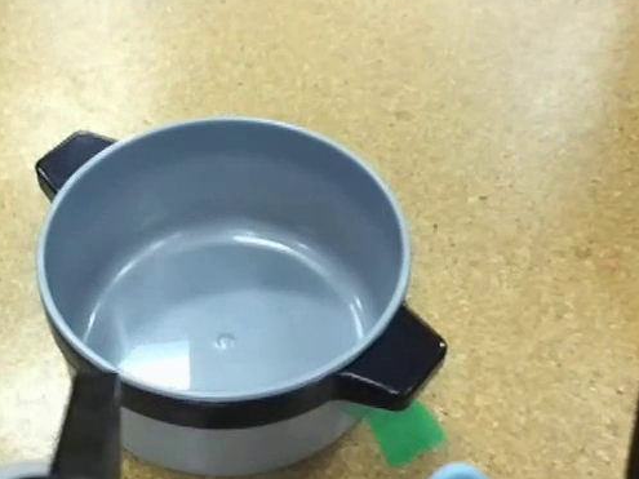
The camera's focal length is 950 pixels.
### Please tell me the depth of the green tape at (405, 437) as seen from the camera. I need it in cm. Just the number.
33.4

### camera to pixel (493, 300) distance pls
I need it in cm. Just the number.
37.9

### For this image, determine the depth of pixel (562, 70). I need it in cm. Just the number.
47.7

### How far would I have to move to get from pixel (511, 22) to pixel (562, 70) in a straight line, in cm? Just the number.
4.2

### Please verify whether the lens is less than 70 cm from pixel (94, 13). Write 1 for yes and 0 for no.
1

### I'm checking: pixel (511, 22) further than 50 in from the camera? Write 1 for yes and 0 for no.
0

